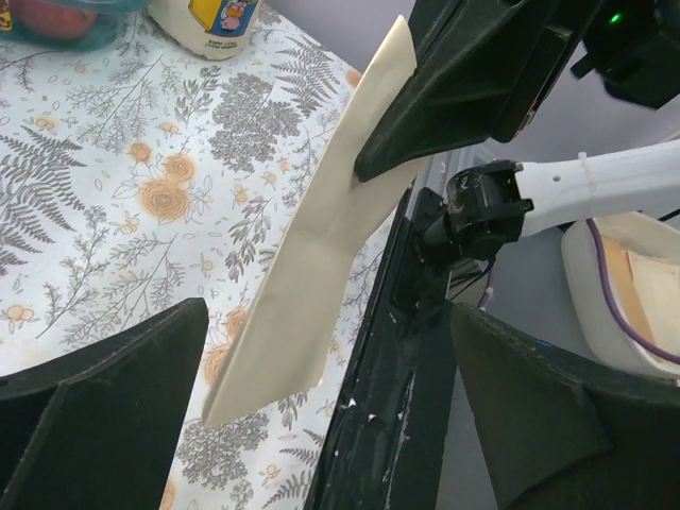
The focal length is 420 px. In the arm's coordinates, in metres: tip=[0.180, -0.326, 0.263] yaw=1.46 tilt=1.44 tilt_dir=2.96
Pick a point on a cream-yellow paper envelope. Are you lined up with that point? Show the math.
Cream-yellow paper envelope: pixel (274, 361)
Where the gripper would land if it went straight down: (305, 326)
Error right in the picture ~ -0.010 m
Error up in the picture ~ -0.015 m
Picture right, in the arm's axes = (cos(yaw), sin(yaw)) = (cos(1.46), sin(1.46)) = (0.111, 0.994)
Picture up, in the arm's axes = (-sin(yaw), cos(yaw)) = (-0.994, 0.111)
Move = error right * picture right + error up * picture up = -0.010 * (0.111, 0.994) + (-0.015) * (-0.994, 0.111) = (0.014, -0.012) m
Goal = tip + move = (0.180, -0.326) + (0.014, -0.012) = (0.194, -0.338) m
Distance to move = sqrt(0.014**2 + (-0.012)**2) = 0.018 m
Lined up (within 0.02 m)? 0.018 < 0.02, so yes
